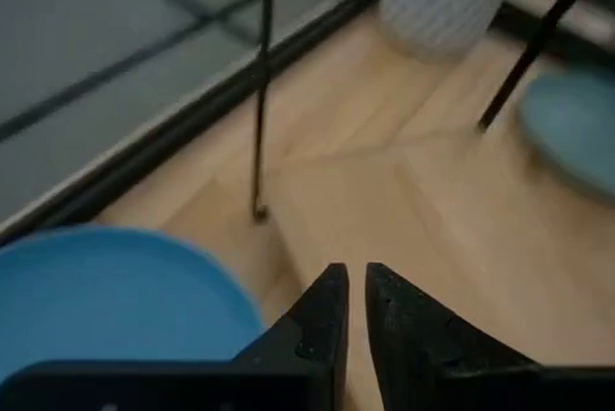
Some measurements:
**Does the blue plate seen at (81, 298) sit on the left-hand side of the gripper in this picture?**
yes

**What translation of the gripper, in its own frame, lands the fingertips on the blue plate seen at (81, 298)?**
6.2 in to the left, 3.0 in down, 4.6 in forward

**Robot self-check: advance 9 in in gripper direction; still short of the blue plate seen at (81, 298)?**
no

